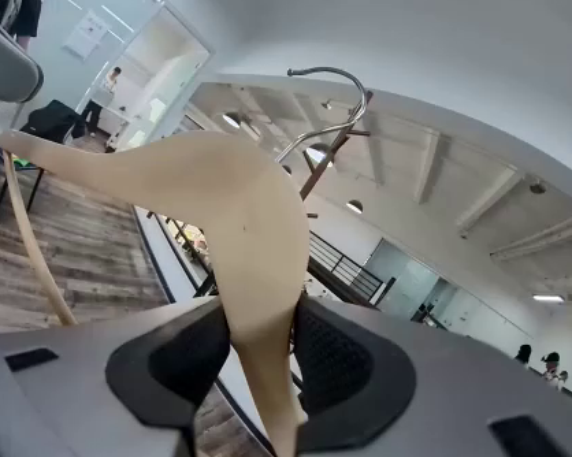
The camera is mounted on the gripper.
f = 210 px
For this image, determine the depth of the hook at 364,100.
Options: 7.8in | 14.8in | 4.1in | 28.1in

28.1in

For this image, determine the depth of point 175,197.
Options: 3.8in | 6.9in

3.8in

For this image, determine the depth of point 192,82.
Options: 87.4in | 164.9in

87.4in

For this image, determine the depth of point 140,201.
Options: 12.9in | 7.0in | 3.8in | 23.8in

3.8in

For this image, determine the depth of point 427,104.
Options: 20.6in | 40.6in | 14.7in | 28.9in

40.6in

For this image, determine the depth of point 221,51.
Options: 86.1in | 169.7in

86.1in

